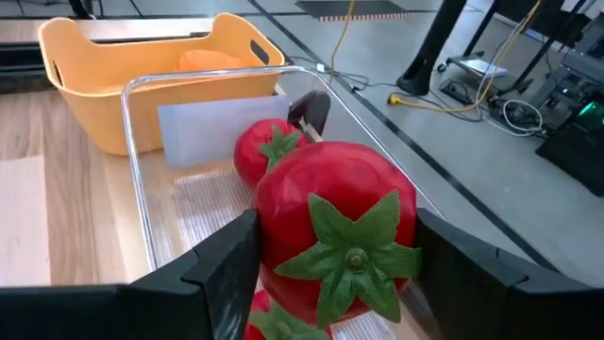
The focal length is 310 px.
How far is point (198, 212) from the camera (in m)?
0.269
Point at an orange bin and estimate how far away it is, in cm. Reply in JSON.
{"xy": [91, 69], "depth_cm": 32.6}
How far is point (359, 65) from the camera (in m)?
2.513
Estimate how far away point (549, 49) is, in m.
2.533
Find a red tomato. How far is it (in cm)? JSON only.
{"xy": [274, 137], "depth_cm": 24.8}
